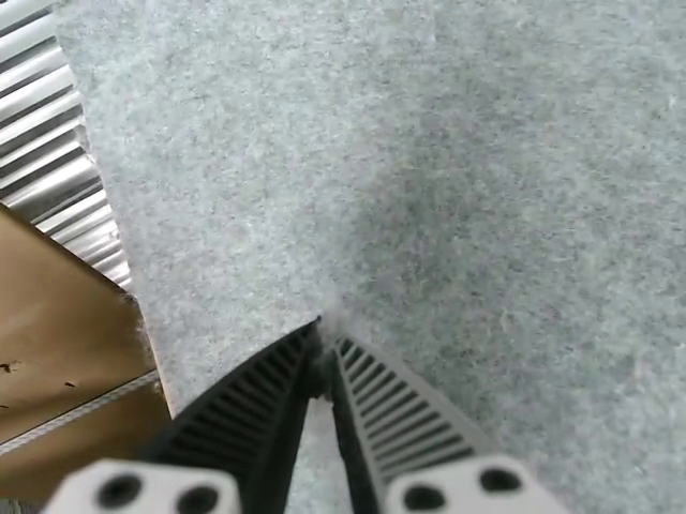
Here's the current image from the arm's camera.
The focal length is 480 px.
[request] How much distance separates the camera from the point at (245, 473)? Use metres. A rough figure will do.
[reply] 0.08
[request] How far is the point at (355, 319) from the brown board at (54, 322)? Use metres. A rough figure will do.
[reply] 0.45
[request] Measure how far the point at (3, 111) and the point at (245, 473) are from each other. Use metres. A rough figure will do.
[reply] 0.42
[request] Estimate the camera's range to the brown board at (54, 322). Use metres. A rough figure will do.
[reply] 0.53
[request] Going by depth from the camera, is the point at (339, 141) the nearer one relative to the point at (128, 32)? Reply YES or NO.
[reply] YES
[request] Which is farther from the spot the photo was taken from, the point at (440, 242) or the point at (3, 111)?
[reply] point at (3, 111)
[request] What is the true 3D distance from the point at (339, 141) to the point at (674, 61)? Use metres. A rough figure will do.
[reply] 0.17
